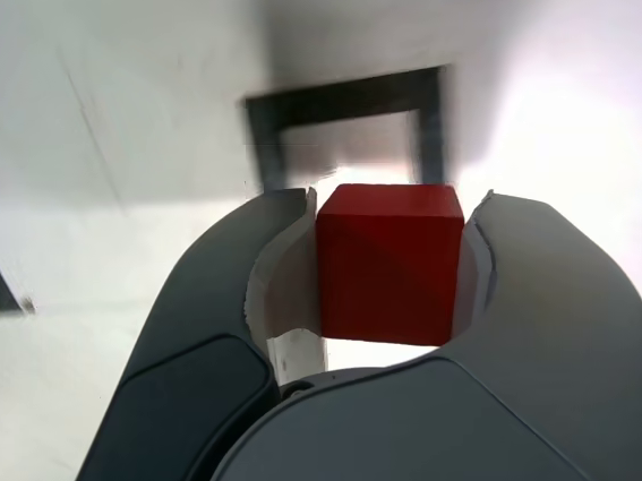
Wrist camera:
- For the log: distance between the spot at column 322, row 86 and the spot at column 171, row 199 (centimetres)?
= 10.0
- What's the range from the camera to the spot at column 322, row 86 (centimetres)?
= 20.6
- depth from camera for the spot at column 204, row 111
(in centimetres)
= 21.4
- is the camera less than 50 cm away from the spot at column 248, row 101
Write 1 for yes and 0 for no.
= 1
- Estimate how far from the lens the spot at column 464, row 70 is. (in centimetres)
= 19.9
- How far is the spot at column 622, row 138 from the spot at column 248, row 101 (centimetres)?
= 17.9
